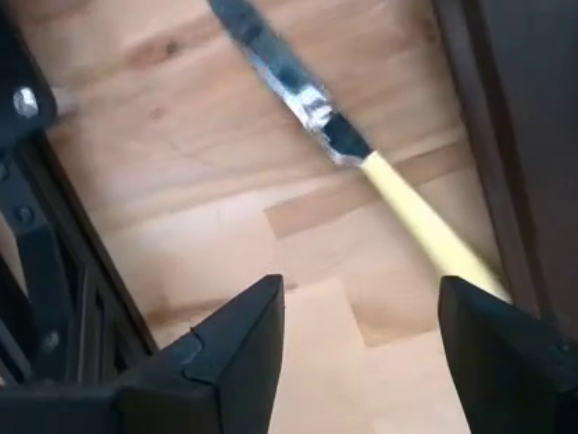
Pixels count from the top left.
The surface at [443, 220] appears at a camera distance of 206 mm.
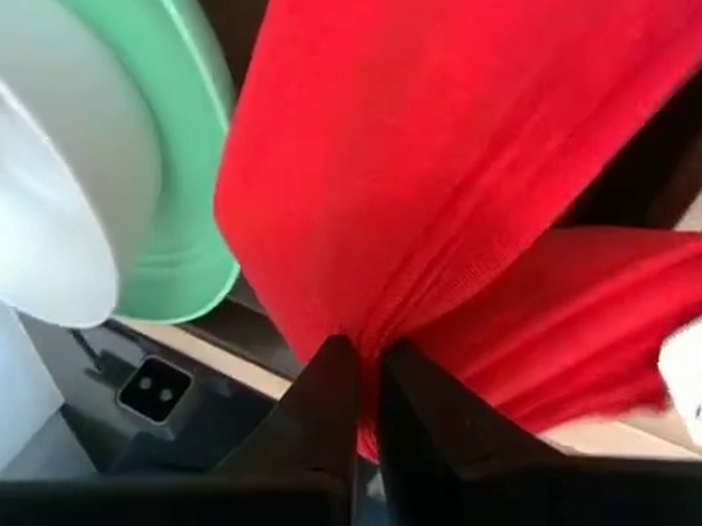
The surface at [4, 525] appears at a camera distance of 34 mm.
